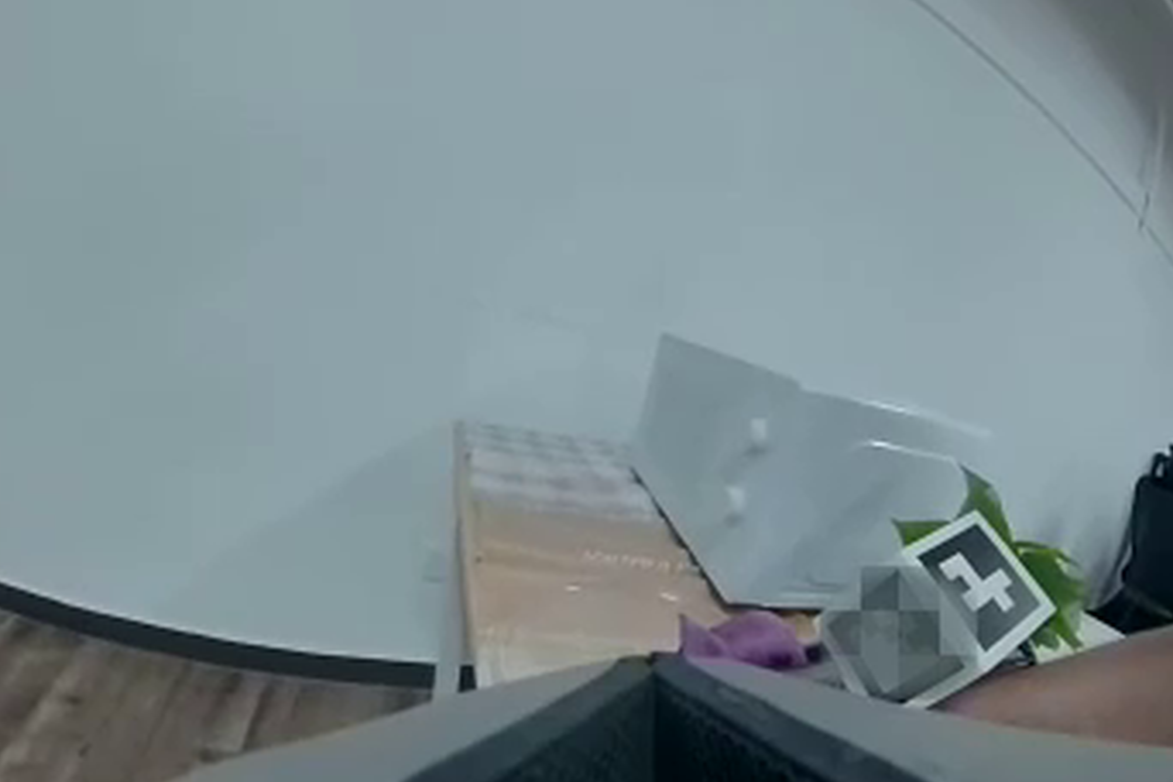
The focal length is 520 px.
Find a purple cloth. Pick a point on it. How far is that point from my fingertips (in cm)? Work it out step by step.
Where the fingertips would meet: at (673, 648), depth ≈ 11.0 cm
Purple cloth: at (763, 639), depth ≈ 34.0 cm
Ahead = object depth − fingertip depth = 34.0 − 11.0 = 23.0 cm
Right of the fingertips ≈ 8.0 cm
Down from the fingertips ≈ 10.8 cm
Total distance = √(ahead² + right² + down²) = √(23.0² + 8.0² + 10.8²) = 26.6 cm
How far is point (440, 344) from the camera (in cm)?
100.8
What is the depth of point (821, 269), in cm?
125.2
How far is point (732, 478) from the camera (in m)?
0.547
